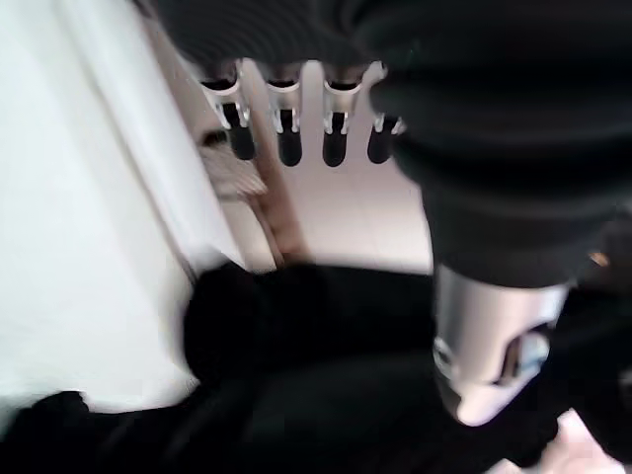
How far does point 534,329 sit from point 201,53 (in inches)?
4.16

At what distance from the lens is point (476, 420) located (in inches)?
3.59

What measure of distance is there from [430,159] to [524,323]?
4.5cm

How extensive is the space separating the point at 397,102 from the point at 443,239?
0.031 meters

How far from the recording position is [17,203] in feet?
1.395

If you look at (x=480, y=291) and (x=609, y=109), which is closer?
(x=609, y=109)

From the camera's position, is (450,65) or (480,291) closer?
(450,65)

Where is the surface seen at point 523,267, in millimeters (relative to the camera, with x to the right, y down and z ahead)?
(42, 3, 64)

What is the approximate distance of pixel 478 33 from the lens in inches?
1.81

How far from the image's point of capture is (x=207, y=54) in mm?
76

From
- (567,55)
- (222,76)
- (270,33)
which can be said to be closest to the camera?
(567,55)

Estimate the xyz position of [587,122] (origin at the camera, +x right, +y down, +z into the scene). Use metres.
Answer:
(0.040, -0.020, 0.046)

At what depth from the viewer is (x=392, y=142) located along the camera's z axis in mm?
71

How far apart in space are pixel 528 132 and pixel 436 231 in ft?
0.089

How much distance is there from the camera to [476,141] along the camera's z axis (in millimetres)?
54

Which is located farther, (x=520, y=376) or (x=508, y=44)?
(x=520, y=376)

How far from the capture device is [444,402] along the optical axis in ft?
0.314

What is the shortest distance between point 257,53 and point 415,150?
44 mm

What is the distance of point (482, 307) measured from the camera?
0.243 ft

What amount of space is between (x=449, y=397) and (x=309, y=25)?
0.100 meters

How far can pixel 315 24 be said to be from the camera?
0.062 m

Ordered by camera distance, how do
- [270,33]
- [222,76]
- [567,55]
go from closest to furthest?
[567,55] < [270,33] < [222,76]

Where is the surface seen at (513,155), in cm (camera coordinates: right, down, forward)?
(3.3, -1.7, 5.3)
